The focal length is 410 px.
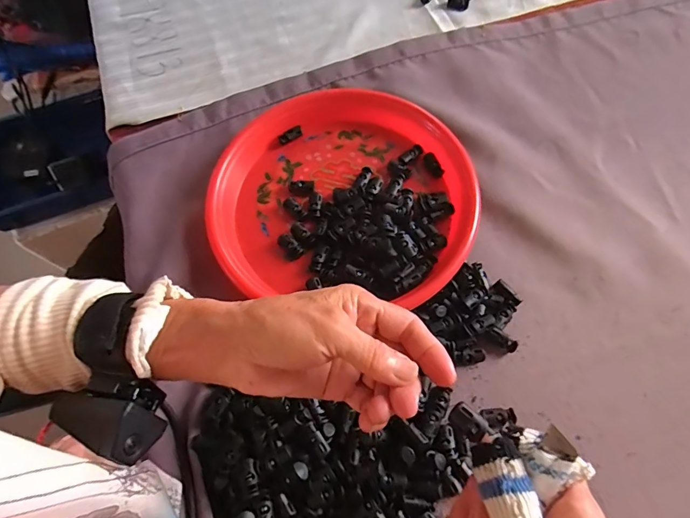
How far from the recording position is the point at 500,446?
199 mm

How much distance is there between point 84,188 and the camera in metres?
0.762

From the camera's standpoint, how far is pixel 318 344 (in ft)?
0.702

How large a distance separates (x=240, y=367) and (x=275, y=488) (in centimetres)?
12.8

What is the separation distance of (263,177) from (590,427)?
14.86 inches

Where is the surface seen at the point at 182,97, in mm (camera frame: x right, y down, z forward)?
(-196, -195, 492)

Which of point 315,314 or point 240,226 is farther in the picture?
point 240,226

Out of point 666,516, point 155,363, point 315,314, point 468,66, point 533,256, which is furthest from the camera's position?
point 468,66

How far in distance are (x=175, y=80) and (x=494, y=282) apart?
1.456 feet

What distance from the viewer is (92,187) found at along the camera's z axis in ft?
2.508

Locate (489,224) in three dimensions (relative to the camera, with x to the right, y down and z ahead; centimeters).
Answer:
(14.4, -3.4, 40.5)

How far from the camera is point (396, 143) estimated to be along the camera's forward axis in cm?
44.1

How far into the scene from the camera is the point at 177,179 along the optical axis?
1.445ft

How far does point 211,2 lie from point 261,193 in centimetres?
32.6

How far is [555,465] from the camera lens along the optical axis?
196mm

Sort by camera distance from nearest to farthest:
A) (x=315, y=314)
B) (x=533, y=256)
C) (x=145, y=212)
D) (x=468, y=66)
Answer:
(x=315, y=314) < (x=533, y=256) < (x=145, y=212) < (x=468, y=66)

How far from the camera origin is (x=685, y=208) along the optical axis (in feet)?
1.316

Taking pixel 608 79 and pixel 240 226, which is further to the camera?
pixel 608 79

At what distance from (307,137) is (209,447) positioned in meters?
0.322

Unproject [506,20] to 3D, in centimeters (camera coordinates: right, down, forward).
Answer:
(20.4, -30.1, 51.7)

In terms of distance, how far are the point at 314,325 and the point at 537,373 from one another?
0.233 m

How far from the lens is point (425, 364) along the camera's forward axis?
0.761 feet
